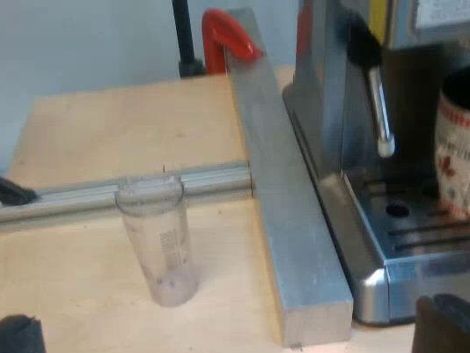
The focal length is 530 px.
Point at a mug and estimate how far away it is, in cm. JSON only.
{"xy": [463, 146], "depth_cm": 36.4}
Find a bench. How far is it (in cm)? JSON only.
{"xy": [98, 141], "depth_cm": 67.5}
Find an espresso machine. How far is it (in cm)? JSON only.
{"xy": [326, 88], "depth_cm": 43.4}
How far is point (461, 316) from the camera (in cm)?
10.2
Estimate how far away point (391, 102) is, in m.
0.440
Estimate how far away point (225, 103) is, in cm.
70.9
